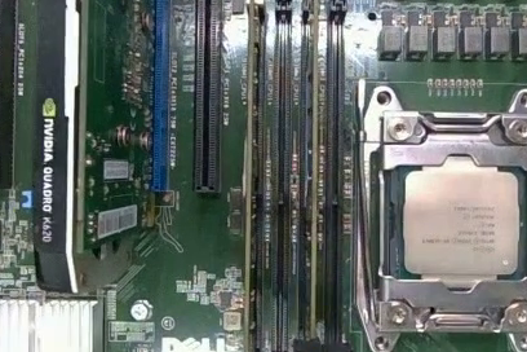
Can you tell how far the black card located at (57, 109) is from the camera? (Unit: centimetres) Round it.
Answer:
about 13cm
What gripper opening do I need for the processor socket located at (456, 219)? (Unit: centimetres) Round it.
Answer:
about 4cm
How far apart, point to point, are the processor socket located at (456, 219) and the black card located at (57, 109)? (Unit: centimetres) Round it.
Answer:
about 14cm
